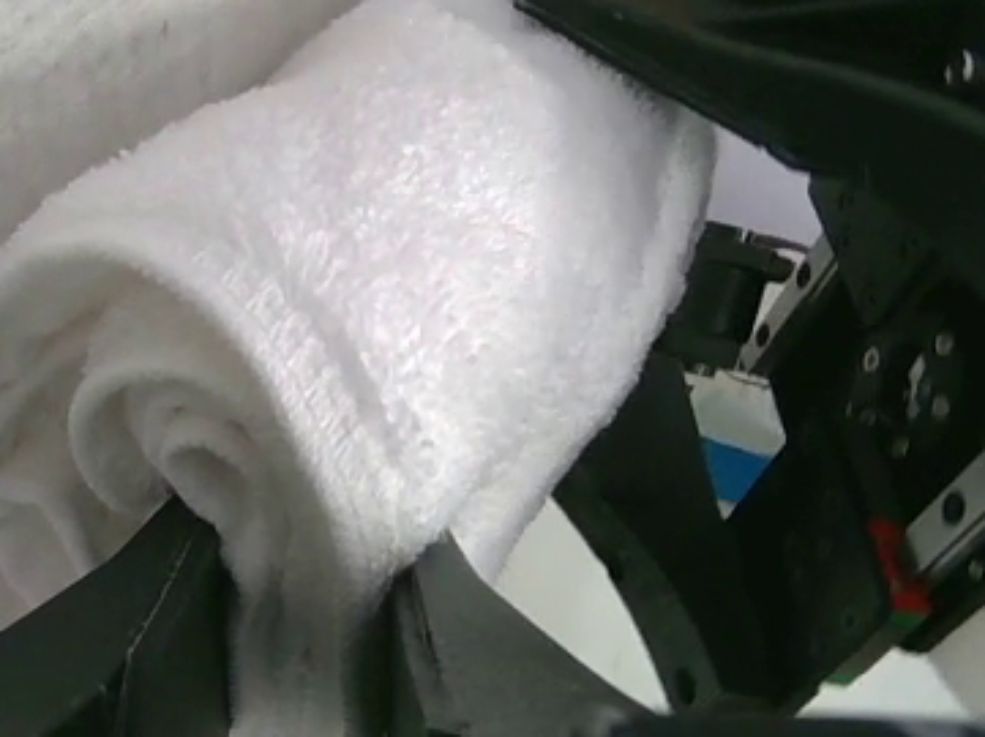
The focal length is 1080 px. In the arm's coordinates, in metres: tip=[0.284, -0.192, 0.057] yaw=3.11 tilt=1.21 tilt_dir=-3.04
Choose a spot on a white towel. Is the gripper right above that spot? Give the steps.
White towel: pixel (353, 307)
Spot straight below the gripper: (307, 504)
Error right in the image ≈ 0.004 m
Error up in the image ≈ 0.033 m
Image right, in the arm's axes = (cos(yaw), sin(yaw)) = (cos(3.11), sin(3.11)) = (-1.000, 0.032)
Image up, in the arm's axes = (-sin(yaw), cos(yaw)) = (-0.032, -1.000)
Move = error right · image right + error up · image up = 0.004 · (-1.000, 0.032) + 0.033 · (-0.032, -1.000) = (-0.005, -0.033) m
Target = tip + move = (0.284, -0.192) + (-0.005, -0.033) = (0.279, -0.225) m
Distance to move = √((-0.005)² + (-0.033)²) = 0.033 m
Lined up (within 0.02 m)? 0.033 ≥ 0.02, so no
